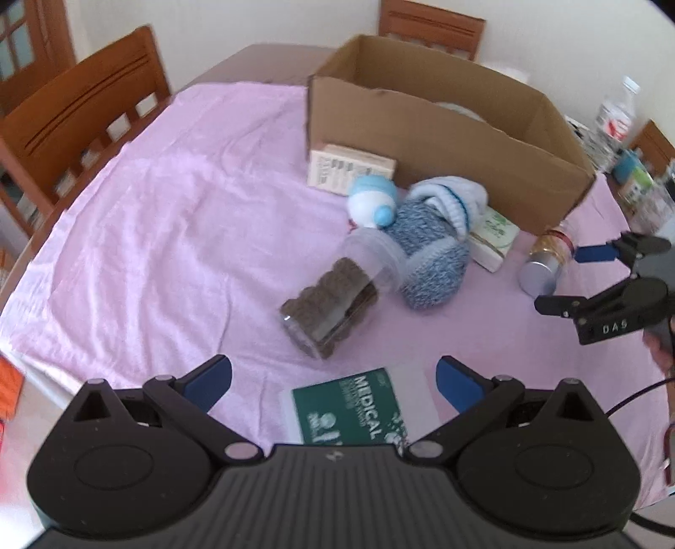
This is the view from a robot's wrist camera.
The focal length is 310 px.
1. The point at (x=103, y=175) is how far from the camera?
11.7 inches.
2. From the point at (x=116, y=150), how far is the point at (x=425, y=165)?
15.8 inches.
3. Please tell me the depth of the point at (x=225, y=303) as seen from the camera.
9.0 inches.
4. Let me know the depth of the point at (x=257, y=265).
9.8 inches.
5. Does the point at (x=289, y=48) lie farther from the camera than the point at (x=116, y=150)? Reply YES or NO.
YES.
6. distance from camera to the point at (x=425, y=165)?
11.0 inches.
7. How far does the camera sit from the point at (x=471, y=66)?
13.2 inches.
